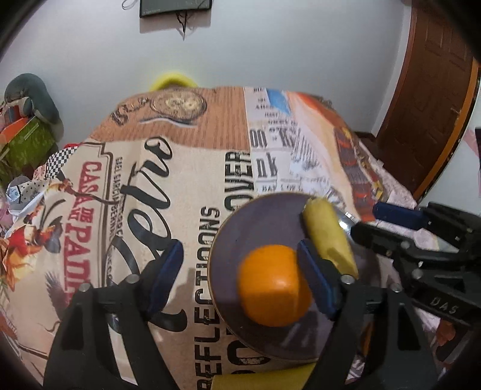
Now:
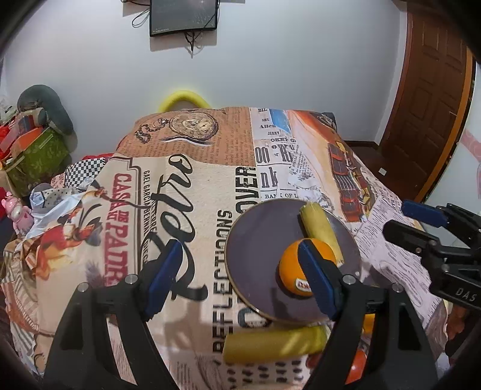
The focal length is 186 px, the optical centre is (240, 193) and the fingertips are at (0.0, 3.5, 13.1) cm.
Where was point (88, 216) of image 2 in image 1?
[50, 214]
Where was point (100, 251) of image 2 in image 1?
[60, 260]
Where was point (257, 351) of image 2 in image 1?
out of view
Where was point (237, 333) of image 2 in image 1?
[227, 372]
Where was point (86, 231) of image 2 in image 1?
[47, 234]
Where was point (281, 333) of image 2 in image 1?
[282, 374]
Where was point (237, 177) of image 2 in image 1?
[227, 164]
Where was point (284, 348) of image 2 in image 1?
out of view
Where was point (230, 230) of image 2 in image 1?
[217, 235]
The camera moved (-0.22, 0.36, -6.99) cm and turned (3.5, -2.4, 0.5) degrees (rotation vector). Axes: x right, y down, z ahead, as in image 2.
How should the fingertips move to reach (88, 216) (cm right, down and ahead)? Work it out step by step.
Match in image 1: (50, 214)
Lens distortion: too large to triangulate
Depth by eye ≈ 22.1 cm
Right of the camera ≈ -24.6 cm
Down from the camera ≈ 3.7 cm
From the fingertips = (right, down, depth) - fingertips = (-24.6, 3.7, 22.1) - (0.0, 3.5, 13.1) = (-24.6, 0.2, 9.0) cm
Would closing now pinch that exact spot? no
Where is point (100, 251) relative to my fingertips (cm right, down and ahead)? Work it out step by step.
Match in image 1: (60, 260)
Lens distortion: too large to triangulate
Depth by eye ≈ 19.4 cm
Right of the camera ≈ -19.6 cm
Down from the camera ≈ 8.2 cm
From the fingertips = (right, down, depth) - fingertips = (-19.6, 8.2, 19.4) - (0.0, 3.5, 13.1) = (-19.6, 4.7, 6.3) cm
Would closing now pinch that exact spot? no
